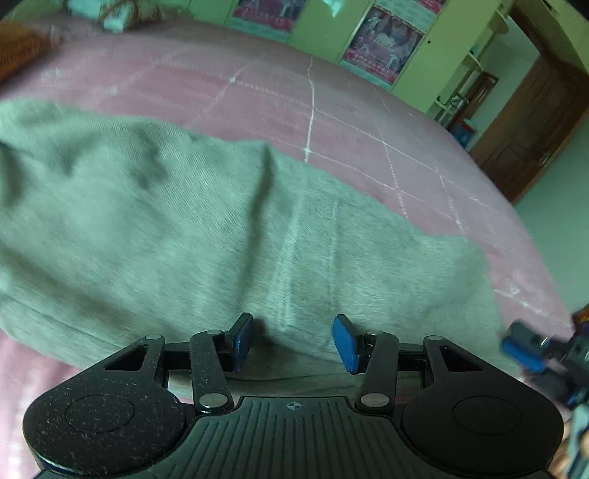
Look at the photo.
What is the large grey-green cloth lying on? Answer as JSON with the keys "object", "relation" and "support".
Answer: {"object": "grey-green cloth", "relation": "on", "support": "pink quilted bedspread"}
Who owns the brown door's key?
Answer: The photo can't show who owns a key to the door, so I can't tell.
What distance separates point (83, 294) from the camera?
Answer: The depth is 0.118 metres.
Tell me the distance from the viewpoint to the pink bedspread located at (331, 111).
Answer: The camera is 0.464 metres from the pink bedspread located at (331, 111).
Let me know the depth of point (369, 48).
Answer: Close to 1.337 metres.
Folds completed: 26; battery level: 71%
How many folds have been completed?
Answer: 26 folds have been completed.
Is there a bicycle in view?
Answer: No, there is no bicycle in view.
